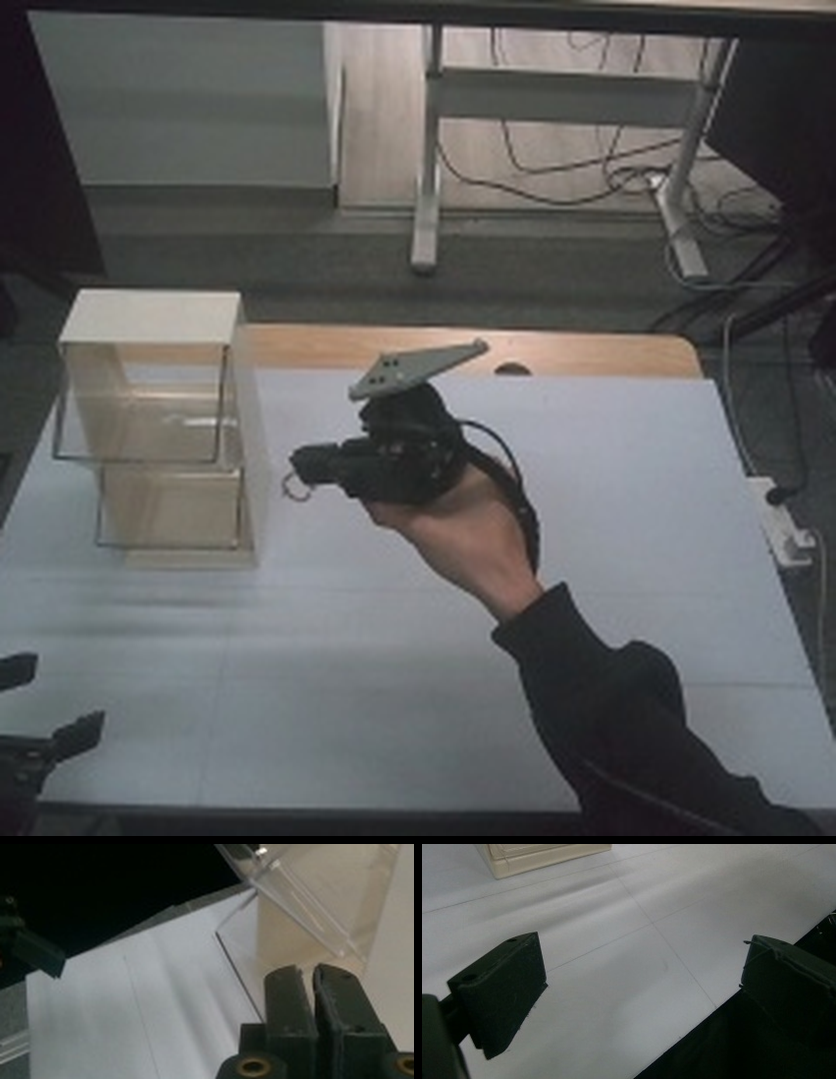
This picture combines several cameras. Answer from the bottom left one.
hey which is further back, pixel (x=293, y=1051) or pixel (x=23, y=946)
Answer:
Pixel (x=23, y=946) lies farther out.
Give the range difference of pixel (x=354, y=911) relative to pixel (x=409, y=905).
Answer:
Pixel (x=354, y=911) is 1.6 inches farther back.
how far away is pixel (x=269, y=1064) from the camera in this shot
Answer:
That's 2.8 inches.
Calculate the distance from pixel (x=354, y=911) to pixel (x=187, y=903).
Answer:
About 43.5 inches, straight-line.
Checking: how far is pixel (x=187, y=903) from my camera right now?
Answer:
Estimated at 51.8 inches.
